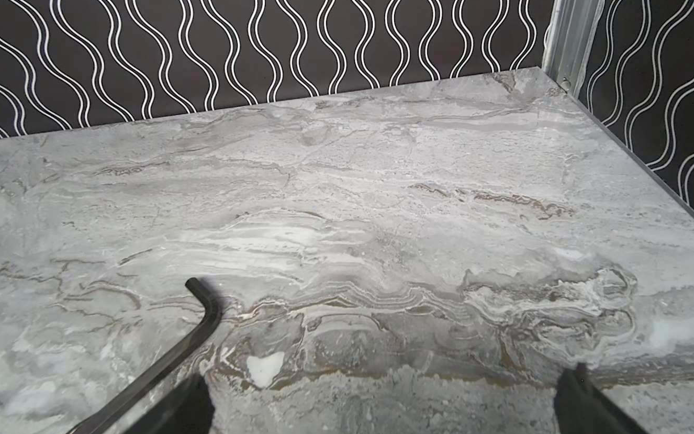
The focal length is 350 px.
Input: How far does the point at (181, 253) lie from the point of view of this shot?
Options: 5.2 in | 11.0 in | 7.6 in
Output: 11.0 in
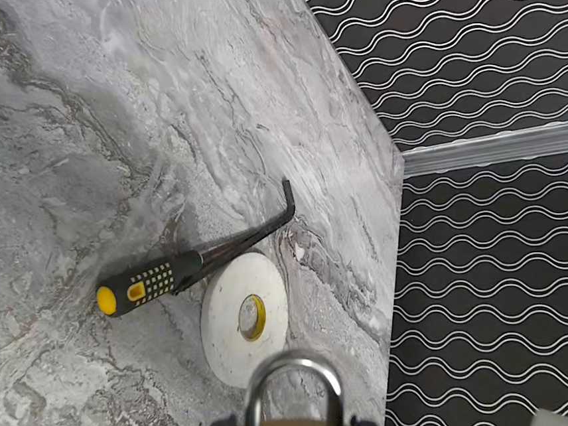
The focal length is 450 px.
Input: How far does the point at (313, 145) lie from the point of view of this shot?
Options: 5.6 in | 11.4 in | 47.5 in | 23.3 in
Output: 23.3 in
